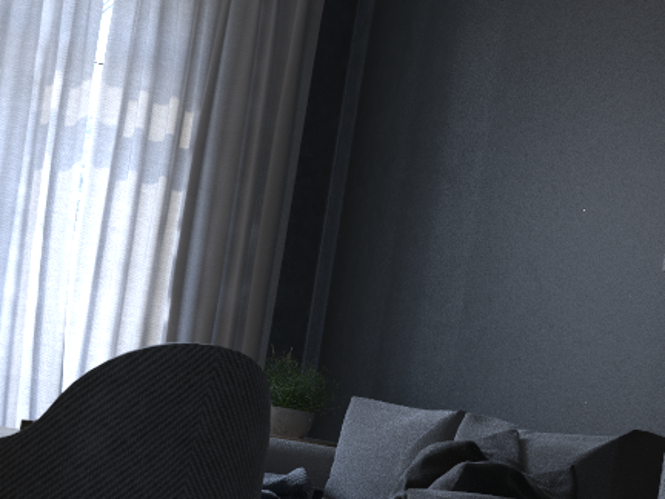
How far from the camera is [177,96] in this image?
604 centimetres

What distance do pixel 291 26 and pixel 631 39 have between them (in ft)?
7.60

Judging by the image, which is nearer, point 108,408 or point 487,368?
point 108,408

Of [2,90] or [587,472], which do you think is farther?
[2,90]

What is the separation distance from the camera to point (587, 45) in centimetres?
448

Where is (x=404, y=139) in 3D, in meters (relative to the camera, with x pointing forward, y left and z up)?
(5.73, -0.29, 0.45)

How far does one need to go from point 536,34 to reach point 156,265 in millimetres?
1997

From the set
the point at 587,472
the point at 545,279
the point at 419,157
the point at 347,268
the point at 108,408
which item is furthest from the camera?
the point at 347,268

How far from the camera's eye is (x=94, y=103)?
6.29m

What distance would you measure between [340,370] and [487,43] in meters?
1.55

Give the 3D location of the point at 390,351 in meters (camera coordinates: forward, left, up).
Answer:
(5.45, -0.23, -0.41)

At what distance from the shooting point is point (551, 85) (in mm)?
4639

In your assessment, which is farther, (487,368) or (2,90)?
(2,90)

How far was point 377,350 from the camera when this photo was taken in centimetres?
557

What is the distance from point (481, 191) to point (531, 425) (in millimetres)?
1003

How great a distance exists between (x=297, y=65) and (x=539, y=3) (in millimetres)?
1612

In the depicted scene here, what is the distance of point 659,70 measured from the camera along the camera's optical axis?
406 centimetres

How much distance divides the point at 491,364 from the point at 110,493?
96.6 inches

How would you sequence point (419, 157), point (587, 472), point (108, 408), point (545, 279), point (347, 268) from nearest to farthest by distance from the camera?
1. point (108, 408)
2. point (587, 472)
3. point (545, 279)
4. point (419, 157)
5. point (347, 268)

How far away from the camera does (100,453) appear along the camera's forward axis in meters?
2.37

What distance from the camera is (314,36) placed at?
6.29m

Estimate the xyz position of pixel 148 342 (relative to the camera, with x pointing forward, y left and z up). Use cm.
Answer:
(588, 80, -40)

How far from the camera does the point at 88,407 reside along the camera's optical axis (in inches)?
93.4
